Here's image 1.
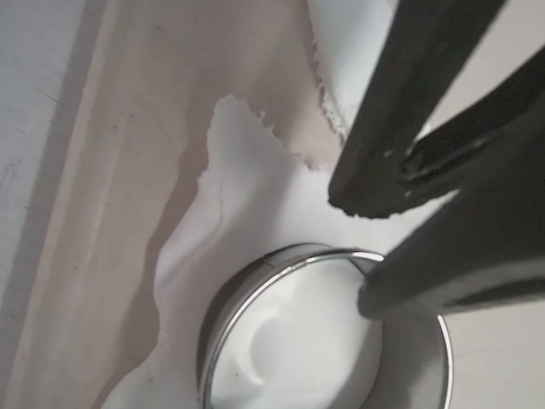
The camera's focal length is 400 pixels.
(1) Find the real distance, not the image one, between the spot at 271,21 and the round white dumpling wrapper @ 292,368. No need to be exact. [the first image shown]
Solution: The distance is about 104 mm.
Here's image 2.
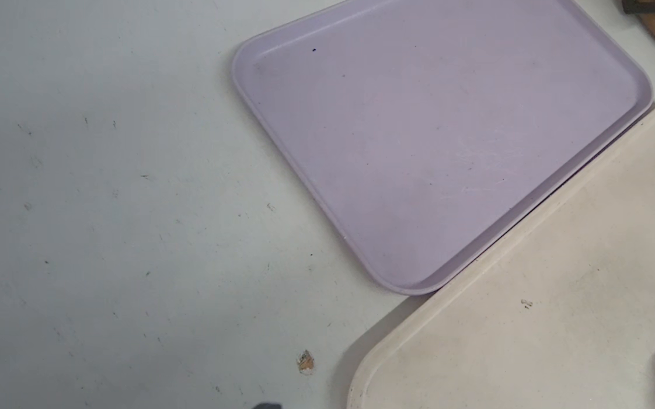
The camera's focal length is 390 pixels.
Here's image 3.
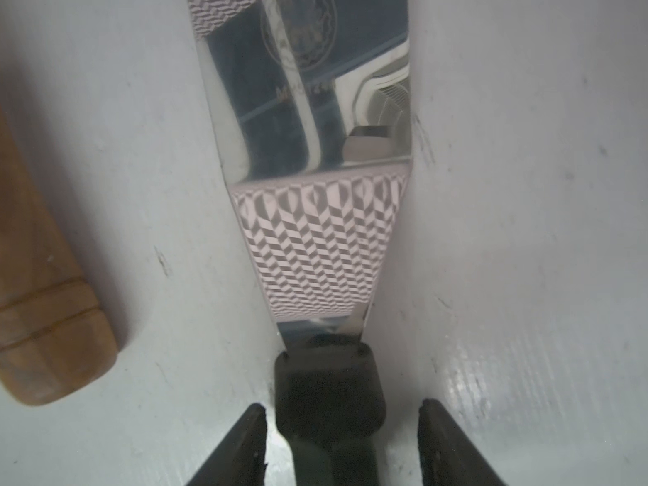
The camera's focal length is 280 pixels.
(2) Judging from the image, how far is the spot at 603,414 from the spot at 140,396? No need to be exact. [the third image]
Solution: Best guess: 163 mm.
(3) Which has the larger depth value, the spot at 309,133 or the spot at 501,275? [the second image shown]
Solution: The spot at 309,133 is more distant.
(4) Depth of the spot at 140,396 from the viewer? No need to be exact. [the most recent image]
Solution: That's 106 mm.
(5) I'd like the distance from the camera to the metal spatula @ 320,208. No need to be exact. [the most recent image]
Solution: Roughly 83 mm from the viewpoint.
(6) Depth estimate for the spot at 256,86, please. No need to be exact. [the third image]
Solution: The camera is 82 mm from the spot at 256,86.
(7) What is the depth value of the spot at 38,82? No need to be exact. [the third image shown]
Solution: Around 97 mm.
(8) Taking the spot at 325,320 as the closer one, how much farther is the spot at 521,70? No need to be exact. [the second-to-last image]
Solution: Roughly 64 mm farther from the camera.
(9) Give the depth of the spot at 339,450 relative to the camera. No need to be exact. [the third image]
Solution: 67 mm.
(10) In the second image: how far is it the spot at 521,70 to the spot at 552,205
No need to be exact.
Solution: About 124 mm apart.
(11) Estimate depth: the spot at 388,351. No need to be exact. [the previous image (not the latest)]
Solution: 246 mm from the camera.
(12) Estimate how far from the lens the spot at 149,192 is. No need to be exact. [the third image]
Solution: Maybe 98 mm.
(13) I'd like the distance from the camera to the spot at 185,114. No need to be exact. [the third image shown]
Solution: I'd estimate 94 mm.
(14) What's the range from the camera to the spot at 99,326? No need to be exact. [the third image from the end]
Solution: Estimated at 114 mm.
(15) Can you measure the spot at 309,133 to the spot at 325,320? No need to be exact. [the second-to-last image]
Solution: That's roughly 126 mm.
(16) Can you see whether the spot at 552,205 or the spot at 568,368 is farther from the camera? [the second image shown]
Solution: I think the spot at 552,205.
